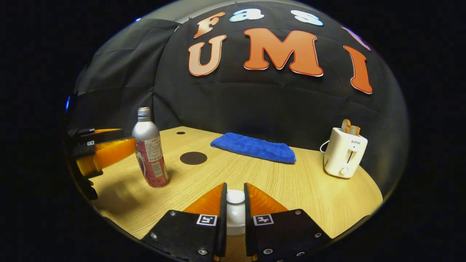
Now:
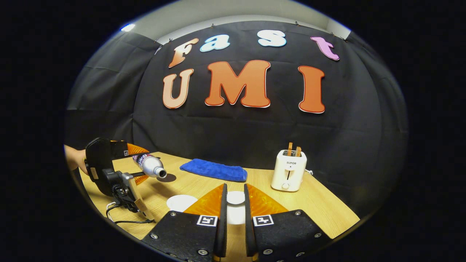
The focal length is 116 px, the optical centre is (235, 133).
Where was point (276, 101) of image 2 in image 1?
[328, 72]
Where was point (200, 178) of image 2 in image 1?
[238, 158]
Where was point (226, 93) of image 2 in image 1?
[270, 57]
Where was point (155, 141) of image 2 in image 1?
[179, 114]
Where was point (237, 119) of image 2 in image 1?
[285, 87]
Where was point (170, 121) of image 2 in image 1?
[198, 90]
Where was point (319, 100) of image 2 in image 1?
[367, 81]
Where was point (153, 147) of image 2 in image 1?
[177, 121]
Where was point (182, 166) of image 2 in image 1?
[213, 142]
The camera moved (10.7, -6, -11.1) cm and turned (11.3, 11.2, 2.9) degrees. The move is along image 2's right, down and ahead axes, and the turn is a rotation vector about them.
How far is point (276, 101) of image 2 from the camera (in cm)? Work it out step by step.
In image 1: (328, 72)
Lens distortion: too large to triangulate
Depth by eye ≈ 53.1 cm
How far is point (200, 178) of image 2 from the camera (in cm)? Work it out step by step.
In image 1: (238, 158)
Lens distortion: too large to triangulate
Depth by eye ≈ 49.5 cm
